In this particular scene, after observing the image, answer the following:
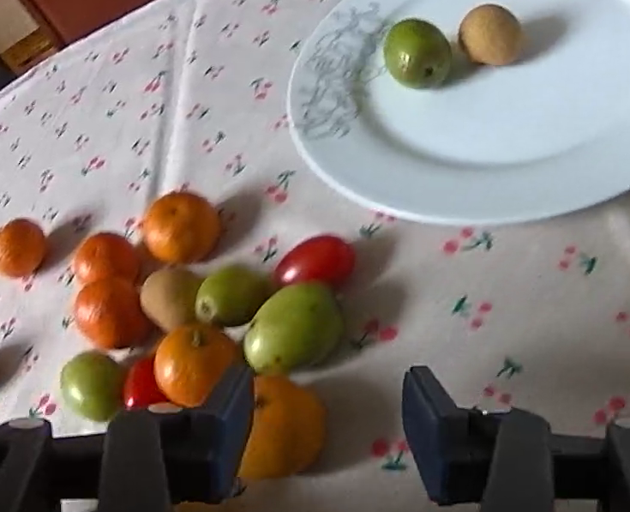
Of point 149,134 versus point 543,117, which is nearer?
point 543,117

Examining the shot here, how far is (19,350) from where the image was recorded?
29.3 cm

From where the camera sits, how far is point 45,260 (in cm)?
32.6

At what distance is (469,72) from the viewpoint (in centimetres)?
27.0

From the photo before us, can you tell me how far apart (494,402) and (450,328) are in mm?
31

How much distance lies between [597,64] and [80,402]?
254 mm

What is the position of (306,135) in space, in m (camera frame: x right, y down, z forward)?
(-0.004, -0.052, 0.272)

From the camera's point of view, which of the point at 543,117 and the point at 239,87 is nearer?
the point at 543,117

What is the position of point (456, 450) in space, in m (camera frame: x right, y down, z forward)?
(0.022, 0.031, 0.096)

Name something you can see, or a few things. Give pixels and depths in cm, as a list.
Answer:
- green fruit (417, 53): 26.1 cm
- orange (286, 430): 18.8 cm
- white plate (512, 177): 22.4 cm
- brown fruit (490, 33): 25.0 cm

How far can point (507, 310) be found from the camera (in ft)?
0.67

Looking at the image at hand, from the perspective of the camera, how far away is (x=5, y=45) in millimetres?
582

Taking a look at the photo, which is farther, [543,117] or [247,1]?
[247,1]

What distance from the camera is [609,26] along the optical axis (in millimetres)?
253

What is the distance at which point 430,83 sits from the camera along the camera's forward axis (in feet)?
0.88

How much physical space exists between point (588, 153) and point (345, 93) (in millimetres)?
117

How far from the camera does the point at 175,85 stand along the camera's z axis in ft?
1.22

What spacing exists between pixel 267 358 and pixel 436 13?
0.20 meters
